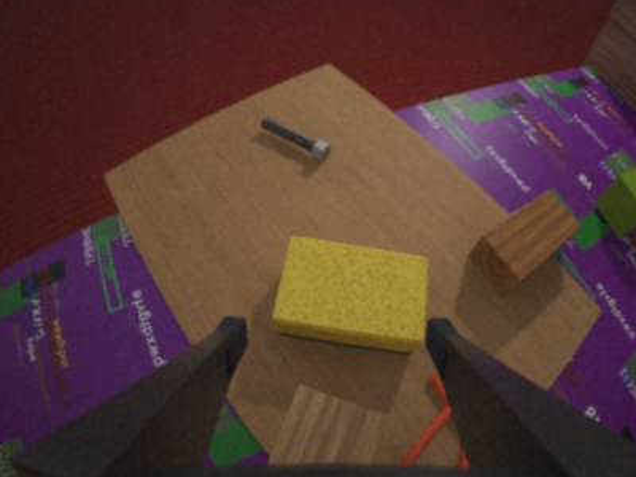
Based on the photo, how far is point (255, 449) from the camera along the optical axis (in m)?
0.208

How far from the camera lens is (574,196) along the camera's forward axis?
31.3cm

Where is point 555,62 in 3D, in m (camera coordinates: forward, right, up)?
(1.589, 1.244, 0.940)

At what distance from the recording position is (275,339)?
243 millimetres

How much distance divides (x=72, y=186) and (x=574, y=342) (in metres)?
1.365

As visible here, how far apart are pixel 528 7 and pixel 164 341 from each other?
2816mm

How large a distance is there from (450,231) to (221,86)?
4.228 ft

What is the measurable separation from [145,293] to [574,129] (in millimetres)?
473

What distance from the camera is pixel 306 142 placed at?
315 millimetres

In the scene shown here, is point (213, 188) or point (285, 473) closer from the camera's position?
point (285, 473)

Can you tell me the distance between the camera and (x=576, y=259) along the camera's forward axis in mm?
278

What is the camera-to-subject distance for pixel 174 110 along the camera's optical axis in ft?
4.179

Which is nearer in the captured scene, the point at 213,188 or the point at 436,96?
the point at 213,188

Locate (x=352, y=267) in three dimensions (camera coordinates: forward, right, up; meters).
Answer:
(0.236, 0.021, -0.018)

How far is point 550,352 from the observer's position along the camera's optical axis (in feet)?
0.775

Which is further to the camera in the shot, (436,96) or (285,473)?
(436,96)

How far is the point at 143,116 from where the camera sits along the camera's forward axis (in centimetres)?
126.0
